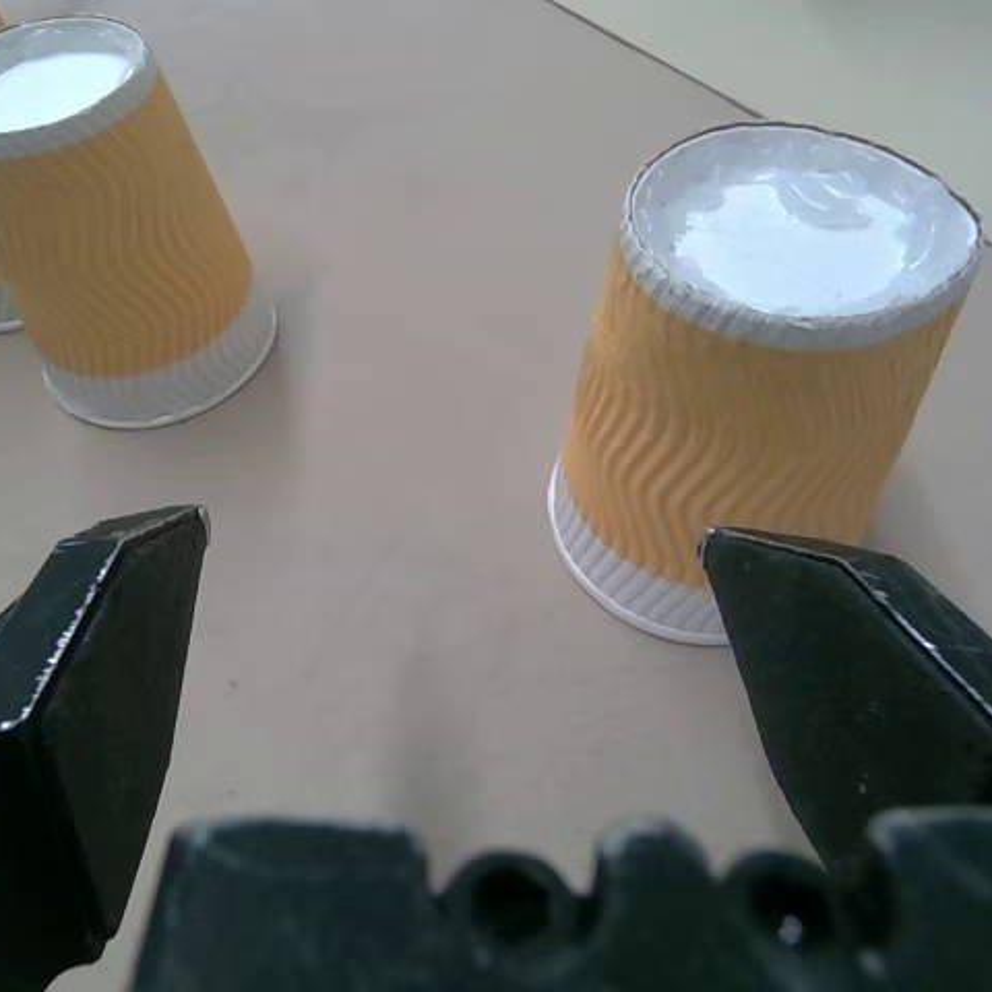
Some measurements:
Prompt: the cup at x=792, y=269 how wide
Measure in m. A rough figure will do. Leave out the unit.
Response: 0.06

